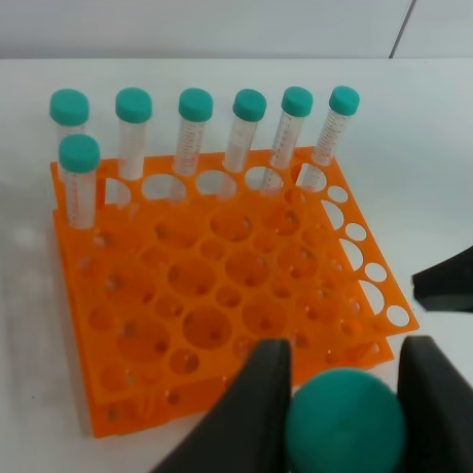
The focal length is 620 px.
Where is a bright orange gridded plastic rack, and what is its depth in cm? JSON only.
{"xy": [176, 285], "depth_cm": 37.9}
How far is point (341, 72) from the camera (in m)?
0.665
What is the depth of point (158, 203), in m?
0.420
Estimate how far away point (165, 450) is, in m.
0.370
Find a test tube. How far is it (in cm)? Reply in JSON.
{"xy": [78, 149], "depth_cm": 33.7}
